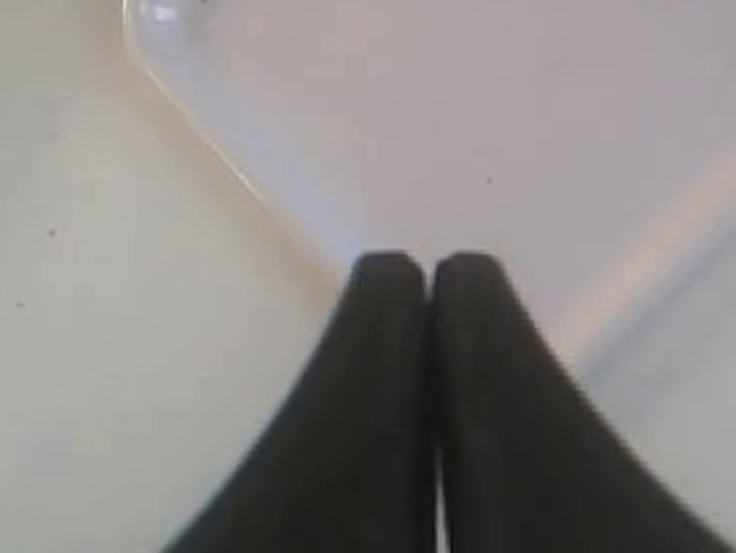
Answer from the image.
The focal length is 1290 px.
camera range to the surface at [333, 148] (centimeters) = 43.6
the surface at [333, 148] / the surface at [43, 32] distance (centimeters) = 11.5
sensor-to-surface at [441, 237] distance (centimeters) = 42.5
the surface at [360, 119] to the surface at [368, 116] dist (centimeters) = 0.3
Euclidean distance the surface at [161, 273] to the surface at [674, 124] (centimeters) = 17.8
